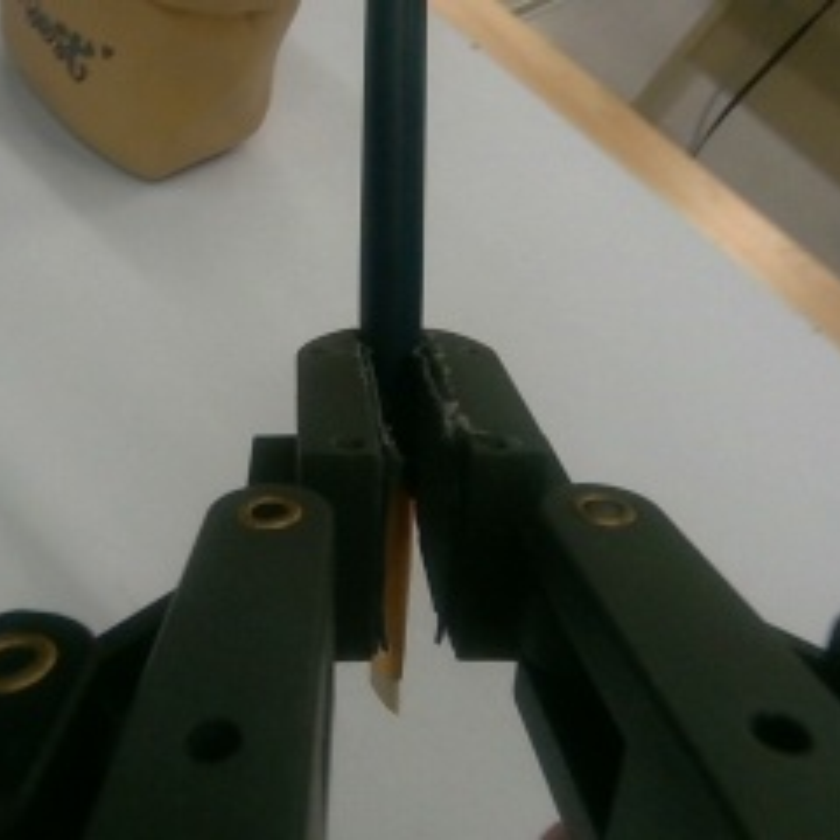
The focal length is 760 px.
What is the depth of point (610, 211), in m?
0.325
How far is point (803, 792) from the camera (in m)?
0.045
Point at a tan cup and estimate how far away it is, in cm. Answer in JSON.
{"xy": [148, 71], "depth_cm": 20.3}
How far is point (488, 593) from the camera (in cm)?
8.2
